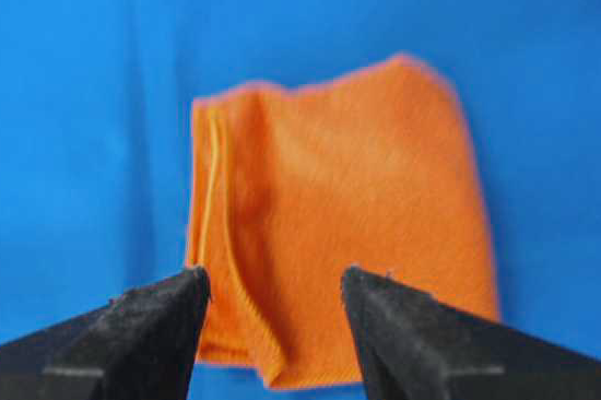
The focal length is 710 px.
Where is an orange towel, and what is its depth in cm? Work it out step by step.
Position in the image: (320, 178)
Edge pixels: (187, 255), (480, 198)
Span in pixels = √((480 − 187)² + (255 − 198)²) = 298 px
Real span ≈ 14.3 cm
Depth = focal length × real span ÷ span in pixels = 710 × 14.3 ÷ 298 = 34.1 cm
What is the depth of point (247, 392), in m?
0.318
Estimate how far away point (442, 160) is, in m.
0.347
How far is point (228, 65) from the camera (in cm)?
38.3
